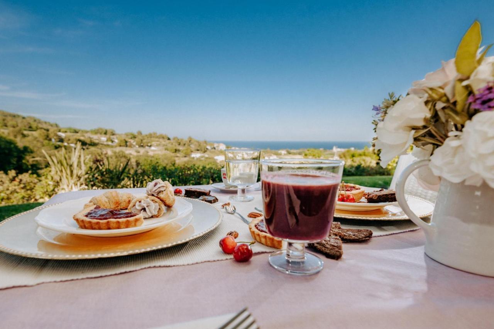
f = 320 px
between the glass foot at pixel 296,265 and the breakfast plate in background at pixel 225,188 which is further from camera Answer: the breakfast plate in background
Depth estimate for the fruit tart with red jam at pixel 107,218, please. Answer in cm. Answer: about 40.1cm
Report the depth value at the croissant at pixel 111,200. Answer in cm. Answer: about 49.9cm
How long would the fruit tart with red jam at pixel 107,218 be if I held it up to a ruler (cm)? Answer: about 8.8cm
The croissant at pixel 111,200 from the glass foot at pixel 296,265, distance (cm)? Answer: about 30.6cm
